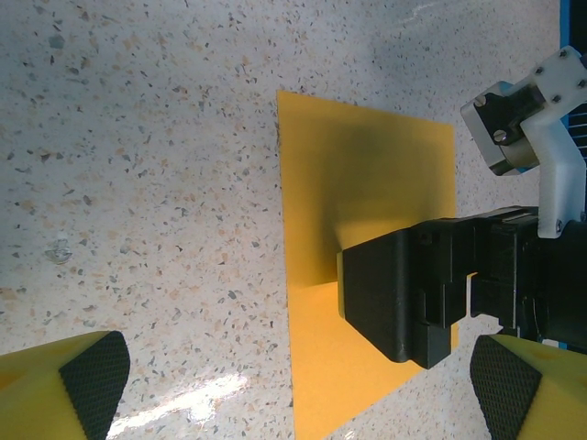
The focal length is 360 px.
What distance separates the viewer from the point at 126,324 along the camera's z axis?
0.445ft

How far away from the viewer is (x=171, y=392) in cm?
14.8

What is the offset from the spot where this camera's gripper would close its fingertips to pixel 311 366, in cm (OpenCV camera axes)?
(0.9, 4.8, 10.7)

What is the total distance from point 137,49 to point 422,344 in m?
0.17

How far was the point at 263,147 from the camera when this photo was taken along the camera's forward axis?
17.7 centimetres

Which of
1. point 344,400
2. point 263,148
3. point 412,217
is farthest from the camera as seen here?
point 412,217

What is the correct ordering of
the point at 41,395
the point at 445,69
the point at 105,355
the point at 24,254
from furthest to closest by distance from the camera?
1. the point at 445,69
2. the point at 24,254
3. the point at 105,355
4. the point at 41,395

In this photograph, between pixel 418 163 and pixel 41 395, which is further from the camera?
pixel 418 163

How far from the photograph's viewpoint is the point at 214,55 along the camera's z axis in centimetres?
15.9

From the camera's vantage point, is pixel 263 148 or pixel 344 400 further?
pixel 344 400

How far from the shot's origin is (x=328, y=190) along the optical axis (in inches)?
8.21

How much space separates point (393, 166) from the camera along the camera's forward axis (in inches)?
9.89

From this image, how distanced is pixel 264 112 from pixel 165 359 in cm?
12.2

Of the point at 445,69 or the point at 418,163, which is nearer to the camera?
the point at 418,163

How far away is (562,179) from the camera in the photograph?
151 millimetres

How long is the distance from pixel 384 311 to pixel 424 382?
0.538 ft

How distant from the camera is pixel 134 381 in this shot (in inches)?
5.43

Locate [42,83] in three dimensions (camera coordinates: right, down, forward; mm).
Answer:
(-84, -45, 118)

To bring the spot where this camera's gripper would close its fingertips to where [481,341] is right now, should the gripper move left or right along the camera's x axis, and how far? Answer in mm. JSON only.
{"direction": "right", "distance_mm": 46}

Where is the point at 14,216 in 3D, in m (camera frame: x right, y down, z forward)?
(-0.090, -0.001, 0.113)

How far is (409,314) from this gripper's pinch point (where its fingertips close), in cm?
8.1

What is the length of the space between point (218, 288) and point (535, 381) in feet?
0.40

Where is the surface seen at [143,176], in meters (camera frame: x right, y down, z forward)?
(-0.059, -0.017, 0.140)

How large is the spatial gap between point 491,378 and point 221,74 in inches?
5.98

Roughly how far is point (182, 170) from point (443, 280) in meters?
0.12

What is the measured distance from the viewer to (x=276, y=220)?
18.3 cm

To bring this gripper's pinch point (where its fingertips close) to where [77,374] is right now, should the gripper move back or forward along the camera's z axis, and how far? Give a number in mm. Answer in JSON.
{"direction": "back", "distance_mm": 19}
